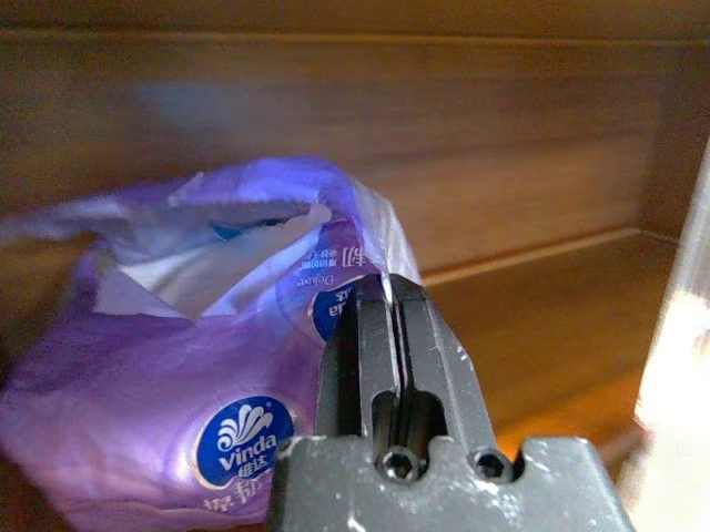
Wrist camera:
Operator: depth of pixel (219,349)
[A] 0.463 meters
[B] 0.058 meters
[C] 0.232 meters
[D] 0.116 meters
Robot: [D]
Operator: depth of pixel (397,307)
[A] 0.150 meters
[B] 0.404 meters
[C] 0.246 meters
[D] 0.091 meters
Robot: [D]
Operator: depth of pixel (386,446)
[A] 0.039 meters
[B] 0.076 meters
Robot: [B]
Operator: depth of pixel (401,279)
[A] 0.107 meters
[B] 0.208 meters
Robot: [A]
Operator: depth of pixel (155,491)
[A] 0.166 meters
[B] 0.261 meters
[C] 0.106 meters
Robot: [C]
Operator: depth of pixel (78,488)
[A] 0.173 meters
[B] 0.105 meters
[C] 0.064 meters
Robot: [B]
